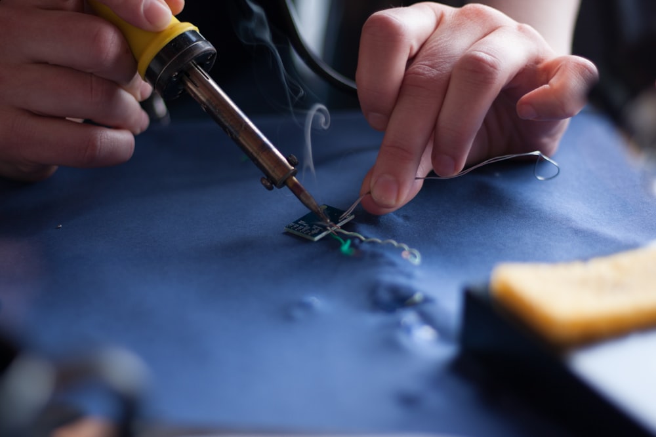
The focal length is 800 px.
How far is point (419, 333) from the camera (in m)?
0.264
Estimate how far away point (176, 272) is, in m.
0.297
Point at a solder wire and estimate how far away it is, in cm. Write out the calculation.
Pixel: (349, 249)
Endpoints: (330, 234), (420, 255)
Span in the image = sqrt((420 - 330)^2 + (255 - 234)^2) = 92 px
True span ≈ 3.5 cm
Distance from the camera = focal length * true span / span in the image = 800 * 3.5 / 92 = 30.4 cm
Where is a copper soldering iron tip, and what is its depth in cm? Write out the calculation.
Pixel: (306, 198)
Endpoints: (287, 178), (330, 224)
Span in the image = sqrt((330 - 287)^2 + (224 - 178)^2) = 63 px
True span ≈ 2.5 cm
Distance from the camera = focal length * true span / span in the image = 800 * 2.5 / 63 = 31.7 cm
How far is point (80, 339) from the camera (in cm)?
26.4
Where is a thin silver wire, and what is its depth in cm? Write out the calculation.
Pixel: (479, 166)
Endpoints: (339, 217), (550, 158)
Span in the image = sqrt((550 - 339)^2 + (217 - 158)^2) = 219 px
True span ≈ 9.9 cm
Distance from the camera = focal length * true span / span in the image = 800 * 9.9 / 219 = 36.2 cm
